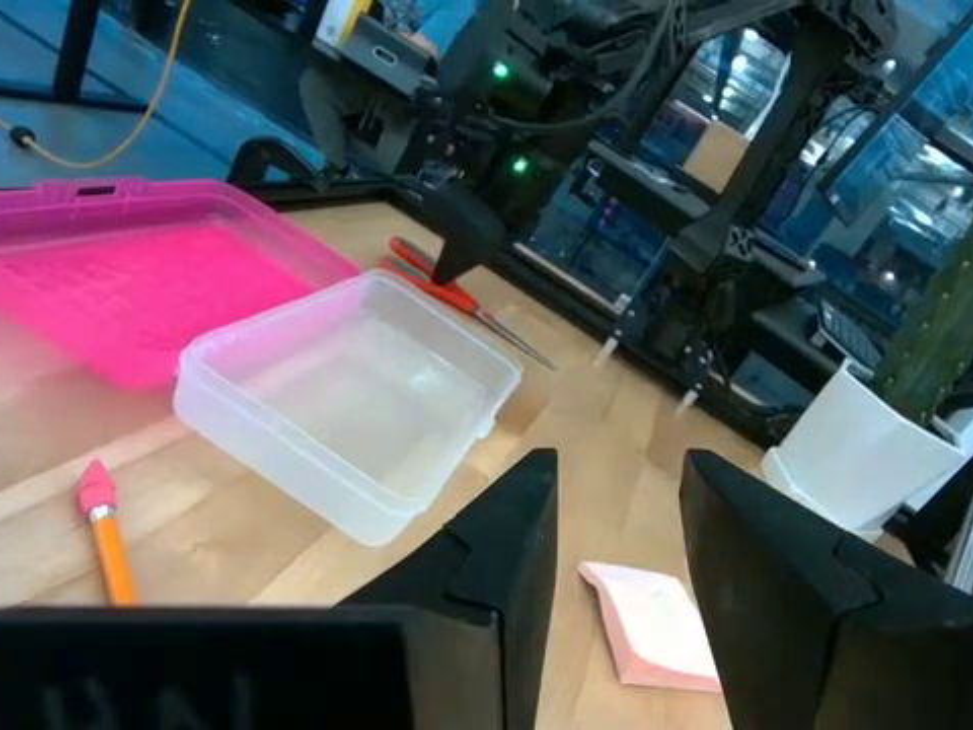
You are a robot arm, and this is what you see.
If the robot picked up the orange pencil at (96, 493), it would carry it to the pink eraser at (659, 645) by moving it to the right in the frame.
The orange pencil at (96, 493) is the target; the vertical direction the pink eraser at (659, 645) needs to travel in the image is up.
